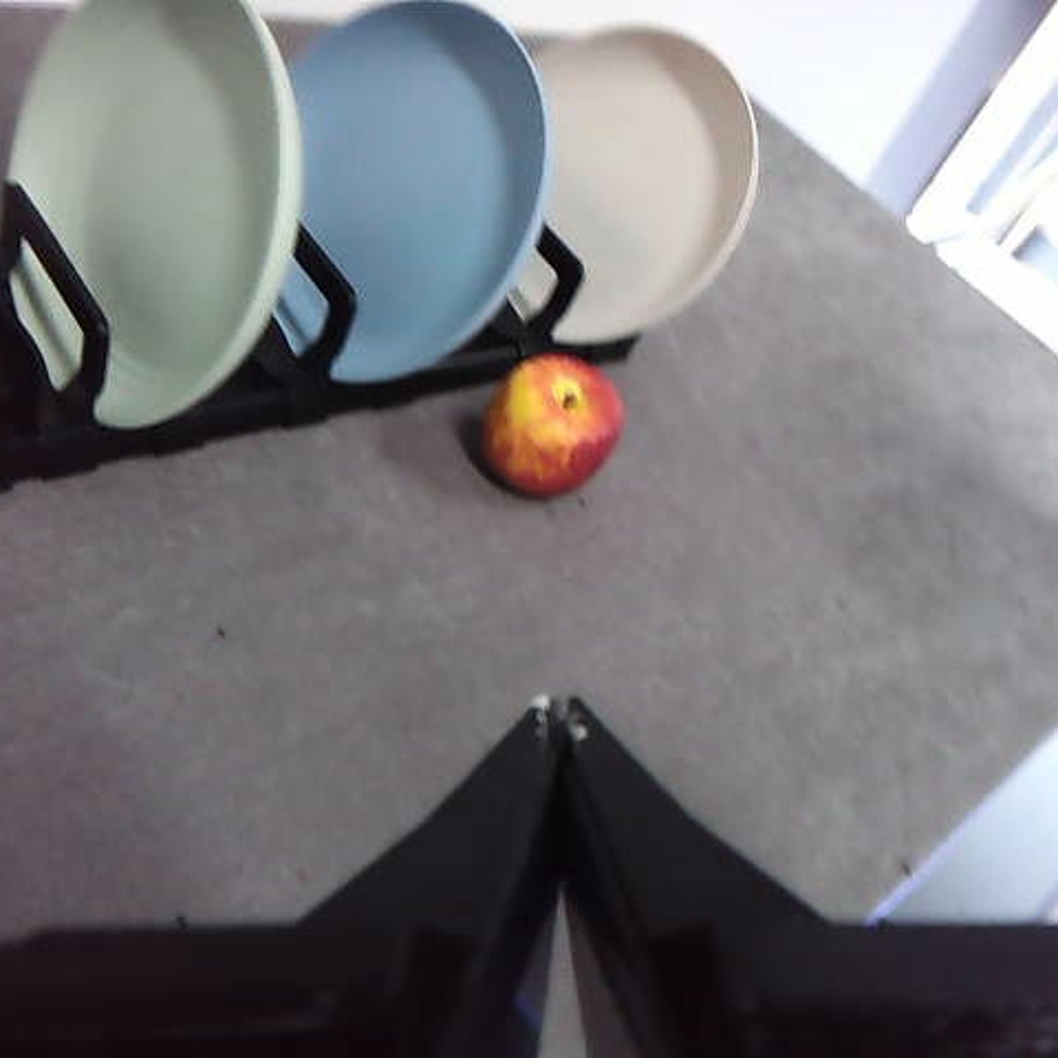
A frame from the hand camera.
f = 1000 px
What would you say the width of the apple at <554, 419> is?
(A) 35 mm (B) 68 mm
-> (B) 68 mm
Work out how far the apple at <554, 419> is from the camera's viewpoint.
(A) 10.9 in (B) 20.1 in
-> (B) 20.1 in
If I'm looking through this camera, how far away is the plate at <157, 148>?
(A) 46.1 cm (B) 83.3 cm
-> (A) 46.1 cm
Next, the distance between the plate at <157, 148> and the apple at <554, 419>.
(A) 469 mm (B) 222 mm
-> (B) 222 mm
